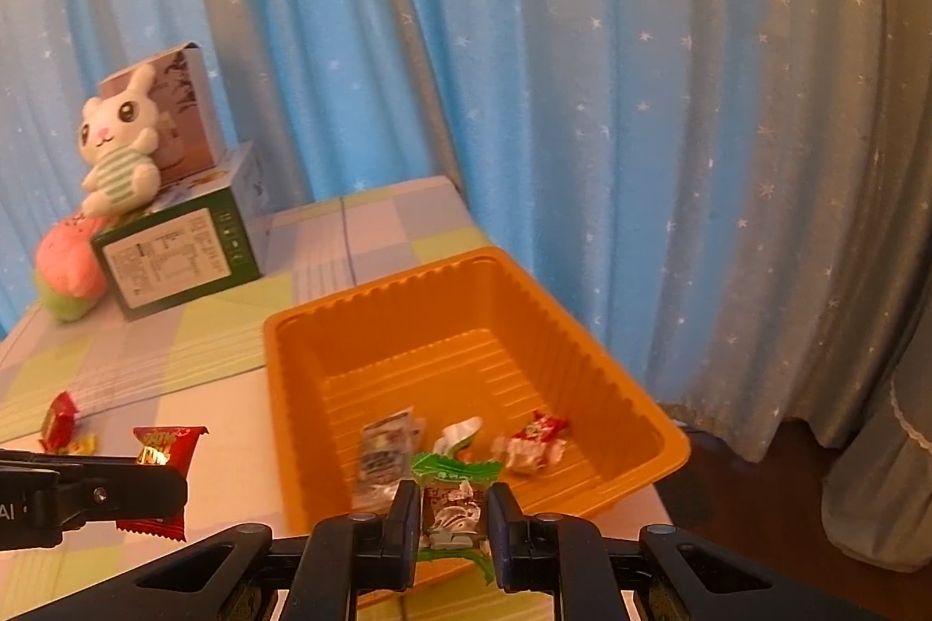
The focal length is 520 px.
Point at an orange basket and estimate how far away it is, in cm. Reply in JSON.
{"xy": [463, 336], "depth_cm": 45.9}
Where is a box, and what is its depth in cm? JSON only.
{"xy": [198, 240], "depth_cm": 54.8}
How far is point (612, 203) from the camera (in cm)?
82.3
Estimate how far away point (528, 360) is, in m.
0.401
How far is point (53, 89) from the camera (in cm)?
65.9
